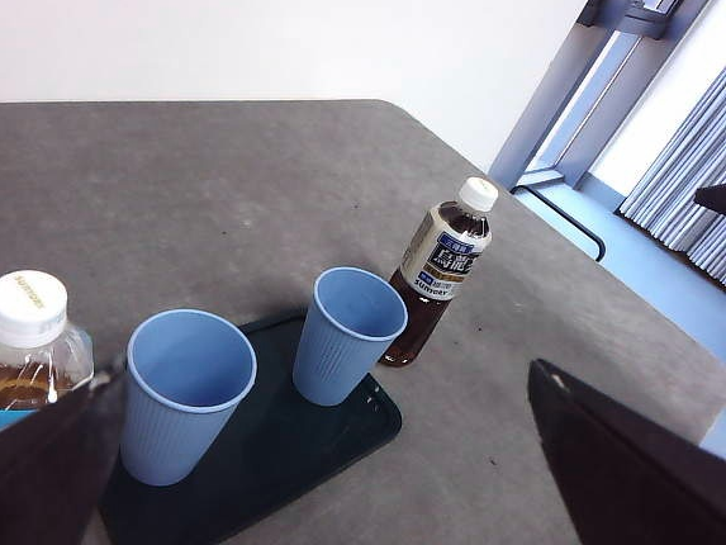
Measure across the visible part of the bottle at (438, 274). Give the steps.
Physical size ≈ 5.9 cm
Endpoints: (405, 254), (459, 288)
Apparent size = sqrt((459 - 405)^2 + (288 - 254)^2) = 64 px
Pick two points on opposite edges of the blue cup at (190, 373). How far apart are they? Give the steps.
Physical size ≈ 12.0 cm
Endpoints: (183, 478), (195, 311)
Apparent size = sqrt((195 - 183)^2 + (478 - 311)^2) = 167 px
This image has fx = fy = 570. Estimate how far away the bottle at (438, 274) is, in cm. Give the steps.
Distance = focal length * physical size / apparent size = 570 * 5.9 / 64 = 52.5 cm
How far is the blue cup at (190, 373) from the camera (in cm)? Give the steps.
Distance = focal length * physical size / apparent size = 570 * 12.0 / 167 = 41.0 cm
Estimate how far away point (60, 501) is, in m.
0.098
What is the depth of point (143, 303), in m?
0.548
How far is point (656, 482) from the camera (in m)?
0.080
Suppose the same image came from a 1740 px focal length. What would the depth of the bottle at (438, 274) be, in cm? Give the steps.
Distance = focal length * physical size / apparent size = 1740 * 5.9 / 64 = 160.4 cm
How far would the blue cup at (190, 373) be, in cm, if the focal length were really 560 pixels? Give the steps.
Distance = focal length * physical size / apparent size = 560 * 12.0 / 167 = 40.2 cm
